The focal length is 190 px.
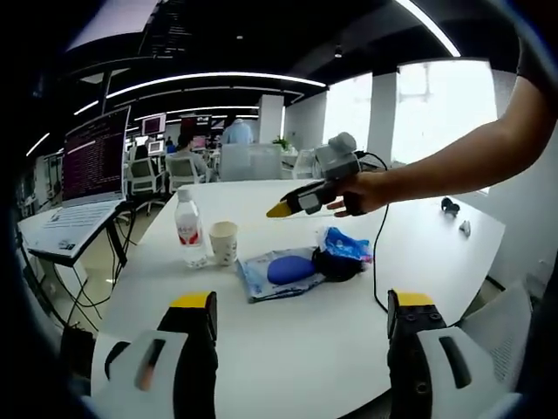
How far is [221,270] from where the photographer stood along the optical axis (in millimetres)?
368

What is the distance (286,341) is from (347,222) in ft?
1.62

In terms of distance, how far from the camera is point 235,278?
352 mm

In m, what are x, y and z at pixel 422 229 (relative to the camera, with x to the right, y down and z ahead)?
(0.519, 0.056, 0.637)

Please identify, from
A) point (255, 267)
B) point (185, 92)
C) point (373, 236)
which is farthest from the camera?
point (185, 92)

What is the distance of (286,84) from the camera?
4298 mm

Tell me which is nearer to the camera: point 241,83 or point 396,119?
point 396,119

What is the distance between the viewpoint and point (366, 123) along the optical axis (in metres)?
3.17

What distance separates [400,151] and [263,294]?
3.08 metres

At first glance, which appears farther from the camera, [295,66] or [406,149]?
[295,66]

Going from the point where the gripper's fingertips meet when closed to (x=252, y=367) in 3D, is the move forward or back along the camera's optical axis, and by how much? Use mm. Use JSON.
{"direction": "forward", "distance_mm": 58}

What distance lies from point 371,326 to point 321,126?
5040 millimetres

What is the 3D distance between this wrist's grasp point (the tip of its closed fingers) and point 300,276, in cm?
24.9

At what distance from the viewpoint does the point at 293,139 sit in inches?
236.75

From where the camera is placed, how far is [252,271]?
0.36 metres

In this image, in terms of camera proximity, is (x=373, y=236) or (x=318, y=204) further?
(x=373, y=236)

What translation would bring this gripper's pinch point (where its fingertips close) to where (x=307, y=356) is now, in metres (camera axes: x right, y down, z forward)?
(0.018, 0.150, 0.083)

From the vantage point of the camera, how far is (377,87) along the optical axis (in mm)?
2592

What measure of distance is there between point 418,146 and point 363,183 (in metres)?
2.77

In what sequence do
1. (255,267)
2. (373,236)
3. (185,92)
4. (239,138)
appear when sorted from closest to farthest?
(255,267) < (373,236) < (239,138) < (185,92)

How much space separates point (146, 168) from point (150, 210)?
71.3cm

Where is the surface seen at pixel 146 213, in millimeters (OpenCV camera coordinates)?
(-2254, -34, 2107)

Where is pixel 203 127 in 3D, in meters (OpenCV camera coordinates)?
(-1.673, -1.589, 2.741)

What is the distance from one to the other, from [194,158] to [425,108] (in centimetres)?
333.4

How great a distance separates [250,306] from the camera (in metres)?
0.29

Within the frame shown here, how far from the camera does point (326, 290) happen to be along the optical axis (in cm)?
34.2

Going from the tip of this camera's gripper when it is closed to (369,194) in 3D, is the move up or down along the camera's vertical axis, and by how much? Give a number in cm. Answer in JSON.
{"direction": "up", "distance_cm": 8.6}
